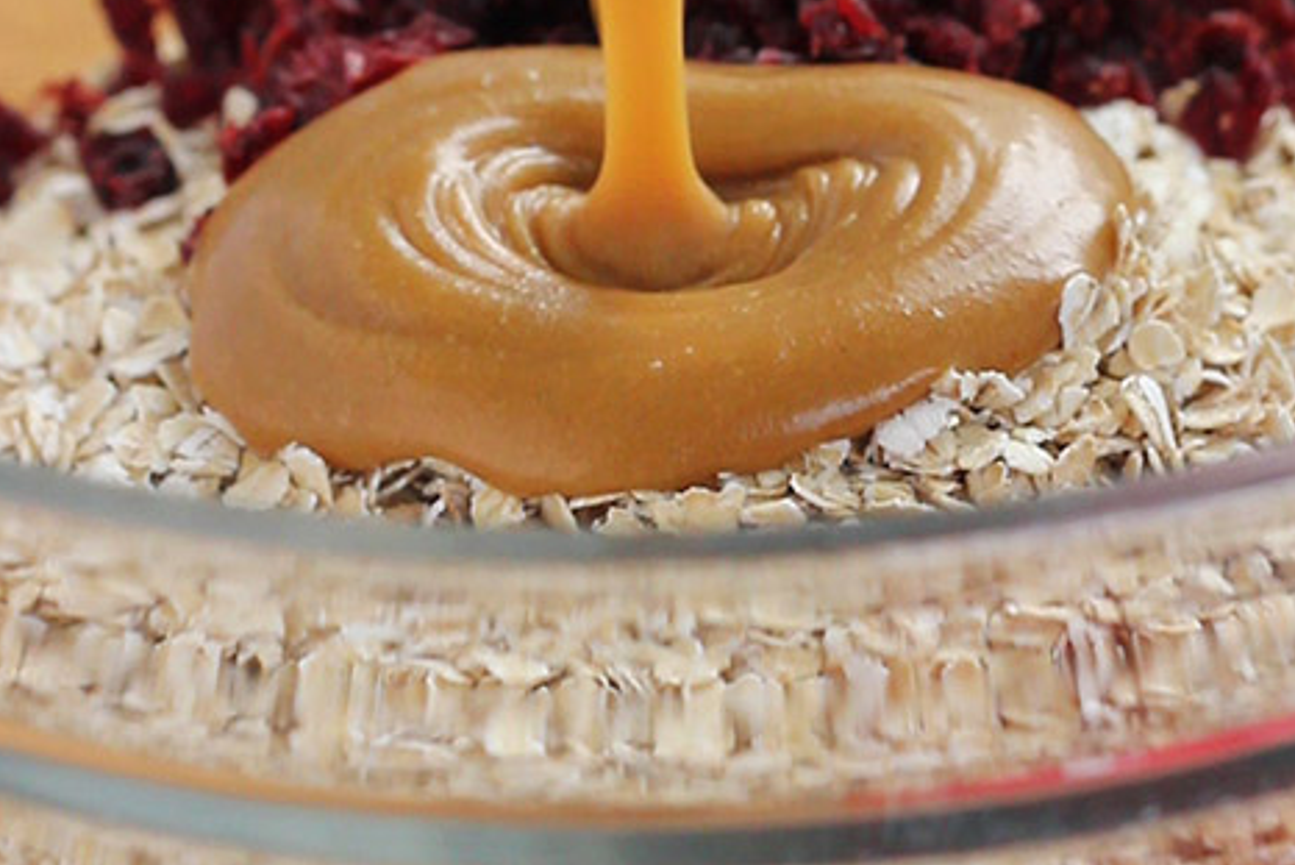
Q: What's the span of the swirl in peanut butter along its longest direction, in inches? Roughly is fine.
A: About 4 inches
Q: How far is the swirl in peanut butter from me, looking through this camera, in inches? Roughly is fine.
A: About 16 inches
